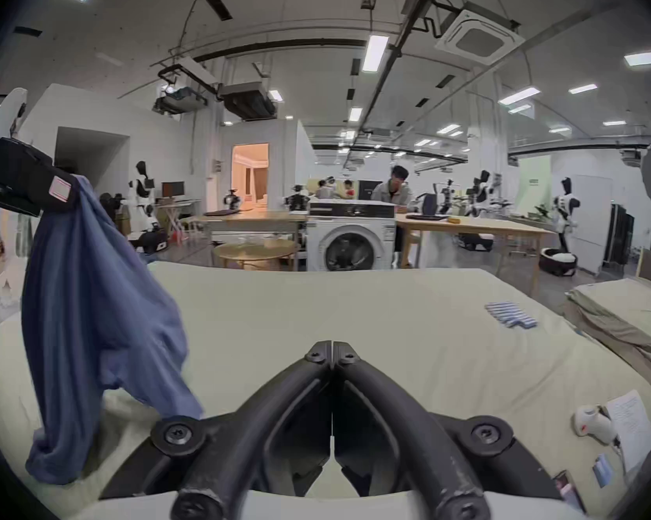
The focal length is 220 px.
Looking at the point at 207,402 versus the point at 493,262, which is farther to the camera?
the point at 493,262

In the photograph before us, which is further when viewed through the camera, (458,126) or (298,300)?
(458,126)

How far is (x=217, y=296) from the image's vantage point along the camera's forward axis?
2.293 feet

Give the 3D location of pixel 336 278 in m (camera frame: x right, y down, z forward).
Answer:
(0.046, 0.076, 0.902)

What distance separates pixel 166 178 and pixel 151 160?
665mm

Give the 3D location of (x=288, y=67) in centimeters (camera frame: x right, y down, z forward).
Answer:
(-124.0, -607.6, 524.4)

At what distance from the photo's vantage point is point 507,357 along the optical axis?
0.384m

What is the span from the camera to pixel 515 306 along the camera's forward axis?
1.909 feet

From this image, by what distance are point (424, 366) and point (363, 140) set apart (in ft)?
28.208

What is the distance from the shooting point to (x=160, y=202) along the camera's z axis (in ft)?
13.169

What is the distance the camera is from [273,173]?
19.337ft

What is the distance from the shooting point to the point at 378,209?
139.4 cm

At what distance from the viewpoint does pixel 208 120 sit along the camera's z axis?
472.7 centimetres

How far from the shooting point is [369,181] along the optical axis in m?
7.552

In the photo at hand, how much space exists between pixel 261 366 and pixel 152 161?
574.8 centimetres

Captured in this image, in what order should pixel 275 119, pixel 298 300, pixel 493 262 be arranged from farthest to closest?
1. pixel 275 119
2. pixel 493 262
3. pixel 298 300

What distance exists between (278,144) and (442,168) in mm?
5651

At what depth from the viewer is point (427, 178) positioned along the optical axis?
6905 mm

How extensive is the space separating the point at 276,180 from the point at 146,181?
3.723m

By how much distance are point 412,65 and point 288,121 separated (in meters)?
4.264

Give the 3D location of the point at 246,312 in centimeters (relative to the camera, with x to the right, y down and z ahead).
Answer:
(-23.3, 15.6, 62.4)

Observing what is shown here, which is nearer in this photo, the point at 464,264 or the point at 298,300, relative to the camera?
the point at 298,300

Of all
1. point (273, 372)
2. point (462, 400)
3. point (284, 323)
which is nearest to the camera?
point (462, 400)
